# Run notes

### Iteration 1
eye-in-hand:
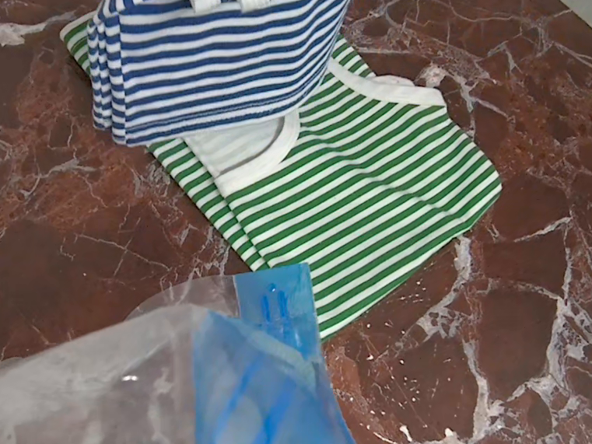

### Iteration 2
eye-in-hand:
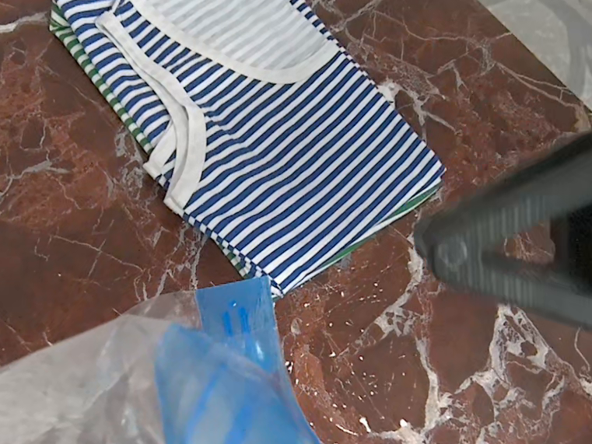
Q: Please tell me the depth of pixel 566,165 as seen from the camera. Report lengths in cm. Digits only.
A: 17.4
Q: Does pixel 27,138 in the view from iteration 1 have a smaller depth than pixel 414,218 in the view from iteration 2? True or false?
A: True.
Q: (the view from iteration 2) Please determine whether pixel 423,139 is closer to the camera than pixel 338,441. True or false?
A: False.
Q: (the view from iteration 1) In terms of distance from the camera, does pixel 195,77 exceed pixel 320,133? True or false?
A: False.
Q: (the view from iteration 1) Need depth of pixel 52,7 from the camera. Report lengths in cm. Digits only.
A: 41.2
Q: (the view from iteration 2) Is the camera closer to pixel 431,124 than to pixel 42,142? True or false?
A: False.
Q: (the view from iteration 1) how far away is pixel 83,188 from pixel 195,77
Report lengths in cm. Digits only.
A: 12.0
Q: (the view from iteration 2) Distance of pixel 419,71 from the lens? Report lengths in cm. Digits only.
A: 53.7
